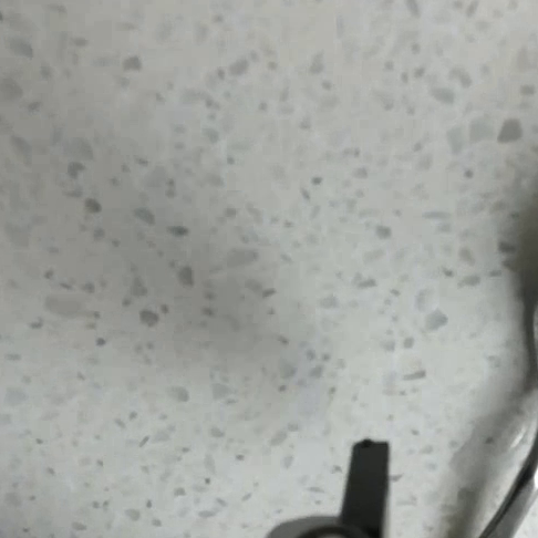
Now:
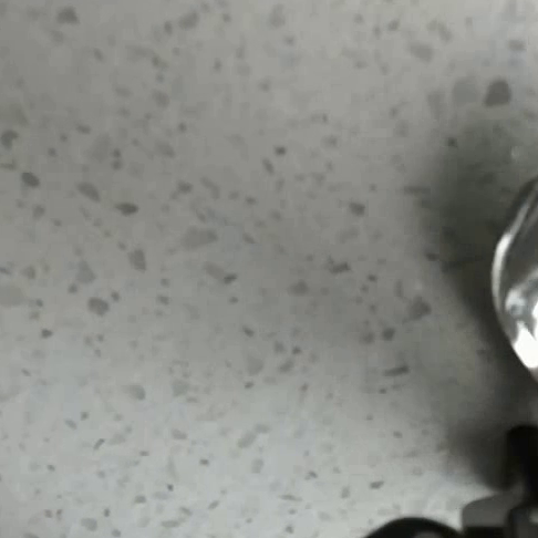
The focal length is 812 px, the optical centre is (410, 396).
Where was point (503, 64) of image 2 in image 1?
[515, 106]
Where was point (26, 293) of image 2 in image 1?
[84, 306]
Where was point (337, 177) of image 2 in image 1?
[366, 204]
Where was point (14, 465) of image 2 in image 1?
[67, 460]
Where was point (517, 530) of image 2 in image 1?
on the gripper
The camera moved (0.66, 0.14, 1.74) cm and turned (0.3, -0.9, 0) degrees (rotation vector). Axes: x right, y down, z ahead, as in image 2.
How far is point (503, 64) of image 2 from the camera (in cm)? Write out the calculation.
In image 1: (515, 106)
Lens distortion: small
With the camera's turn undone = (515, 106) rotated by (-0.3, 0.9, 0) degrees = (528, 110)
Parallax in y = 110 − 64 = 46 px
Pixels from centre = 110 − 396 = -286 px
Depth = (focal length × move down − pixels from centre × move ahead) ÷ parallax = (812 × 0.14 − (-286) × 1.74) ÷ 46 = (113.68 − (-497.64)) ÷ 46 = 611.32 ÷ 46 = 13.3 cm
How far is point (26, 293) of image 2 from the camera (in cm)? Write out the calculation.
In image 1: (84, 306)
Lens distortion: small
With the camera's turn undone = (84, 306) rotated by (-0.3, 0.9, 0) degrees = (99, 311)
Parallax in x = 99 − 26 = 73 px
Pixels from centre = 99 − 410 = -311 px
Depth = (focal length × move right − pixels from centre × move ahead) ÷ parallax = (812 × 0.66 − (-311) × 1.74) ÷ 73 = (535.92 − (-541.14)) ÷ 73 = 1077.06 ÷ 73 = 14.8 cm
